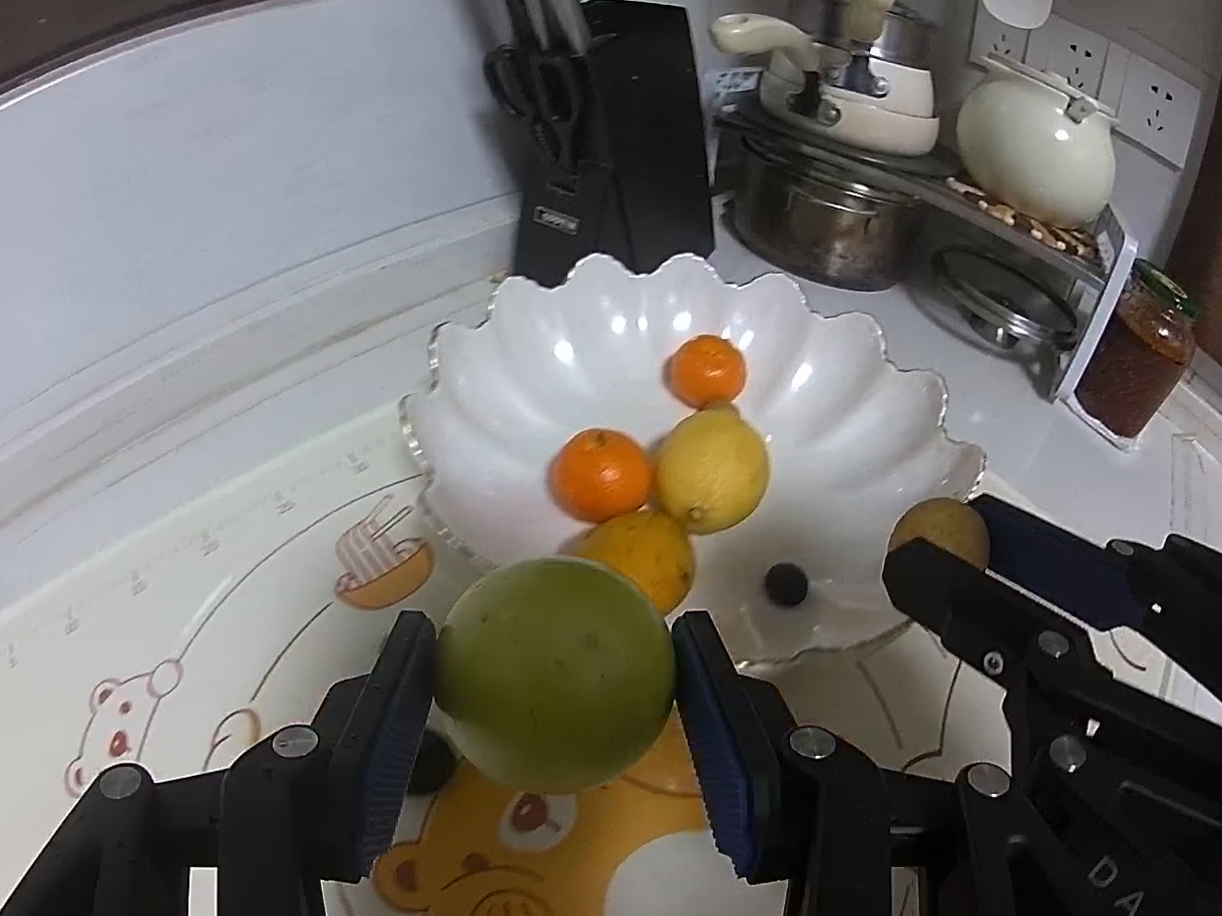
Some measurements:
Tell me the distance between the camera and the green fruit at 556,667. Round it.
10 cm
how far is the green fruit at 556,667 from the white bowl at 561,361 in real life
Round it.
29 cm
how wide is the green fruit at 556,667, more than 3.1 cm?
Yes
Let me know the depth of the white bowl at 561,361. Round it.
37 cm
